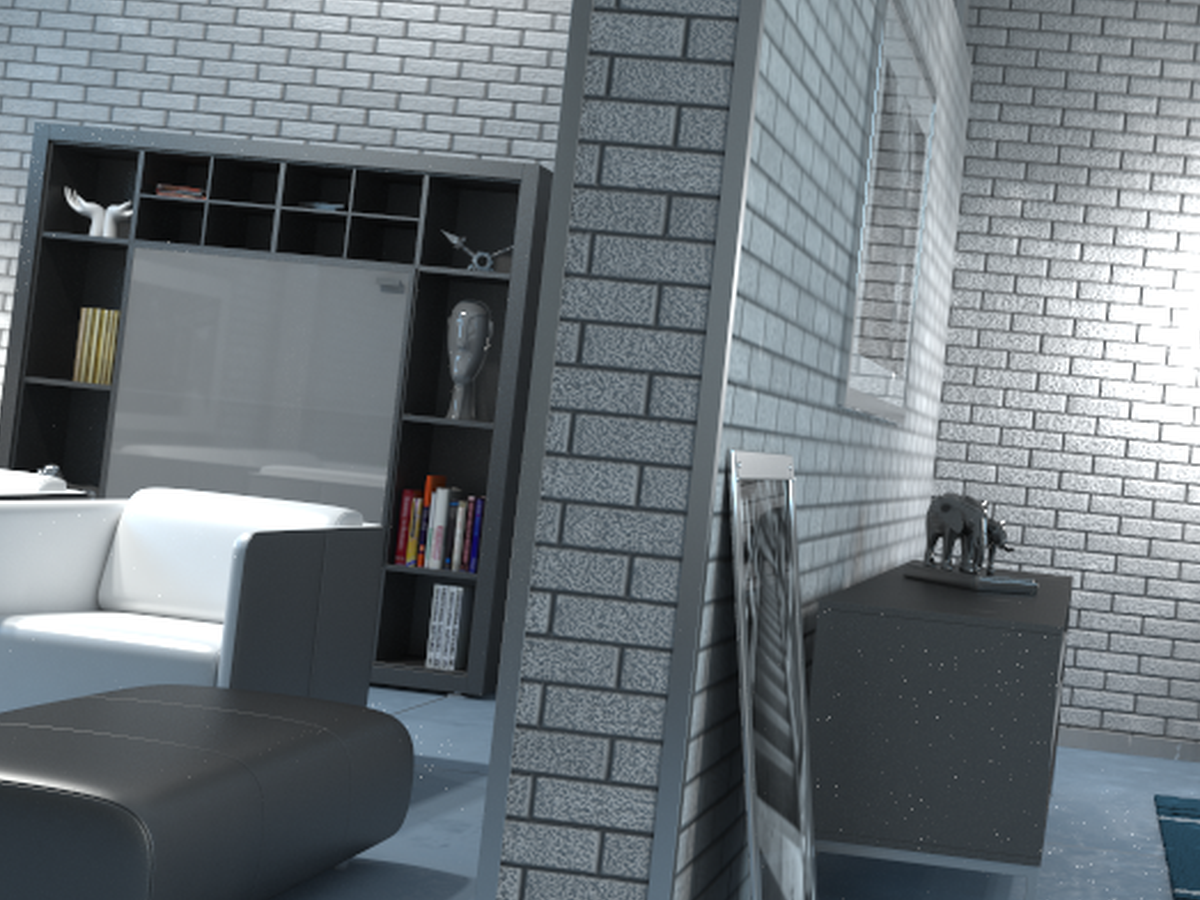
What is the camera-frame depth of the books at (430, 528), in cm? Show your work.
Opposite edges: (436, 490), (434, 567)
Physical size parallel to the image plane ~ 27.9 cm
Size in pixels = sqrt((436 - 434)**2 + (567 - 490)**2) = 77 px
Focal length ~ 2030 px
Depth = focal length * physical size / size in pixels = 2030 * 27.9 / 77 = 735.5 cm
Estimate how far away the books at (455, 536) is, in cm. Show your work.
Opposite edges: (456, 490), (448, 568)
Physical size parallel to the image plane ~ 28.6 cm
Size in pixels = sqrt((456 - 448)**2 + (568 - 490)**2) = 78 px
Depth = focal length * physical size / size in pixels = 2030 * 28.6 / 78 = 744.3 cm
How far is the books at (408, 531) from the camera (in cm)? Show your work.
Opposite edges: (416, 489), (407, 563)
Physical size parallel to the image plane ~ 27.0 cm
Size in pixels = sqrt((416 - 407)**2 + (563 - 489)**2) = 75 px
Depth = focal length * physical size / size in pixels = 2030 * 27.0 / 75 = 730.8 cm
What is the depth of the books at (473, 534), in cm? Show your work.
Opposite edges: (475, 495), (468, 573)
Physical size parallel to the image plane ~ 28.1 cm
Size in pixels = sqrt((475 - 468)**2 + (573 - 495)**2) = 78 px
Depth = focal length * physical size / size in pixels = 2030 * 28.1 / 78 = 731.3 cm
